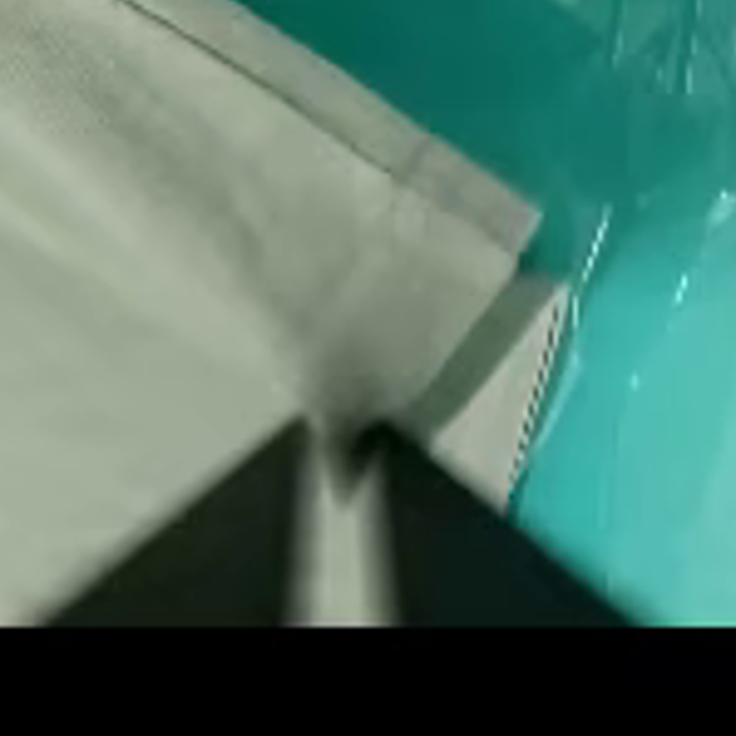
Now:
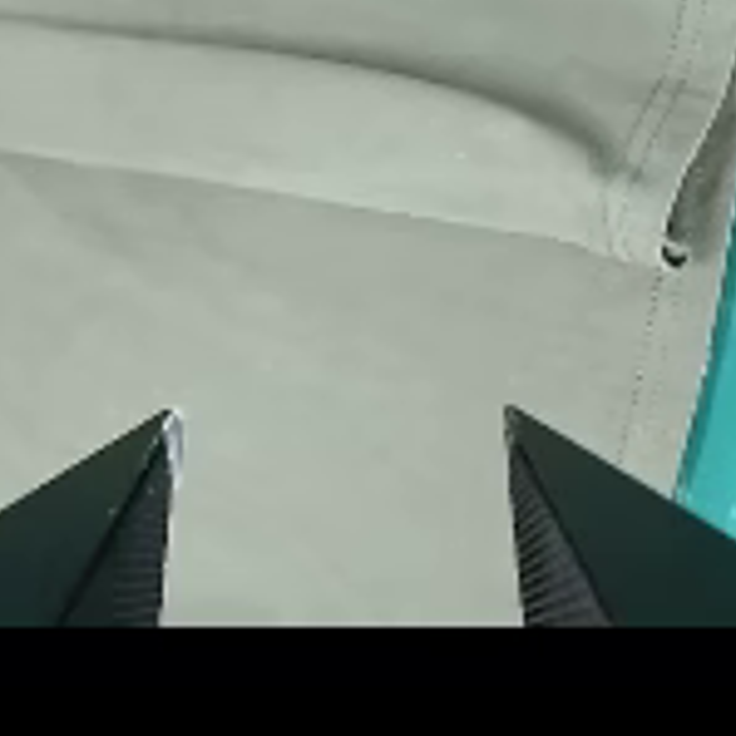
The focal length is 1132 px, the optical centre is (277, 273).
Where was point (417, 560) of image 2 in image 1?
out of view
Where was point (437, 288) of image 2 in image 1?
hidden
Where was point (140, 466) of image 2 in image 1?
on the gripper
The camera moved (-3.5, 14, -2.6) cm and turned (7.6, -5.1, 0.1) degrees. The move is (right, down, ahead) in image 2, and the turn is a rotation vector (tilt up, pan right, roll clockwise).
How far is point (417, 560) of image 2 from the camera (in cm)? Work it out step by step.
In image 1: out of view, so can't triangulate
Estimated depth ≈ 39.3 cm
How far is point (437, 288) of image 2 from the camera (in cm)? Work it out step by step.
In image 1: hidden, so can't triangulate
Estimated depth ≈ 37.8 cm
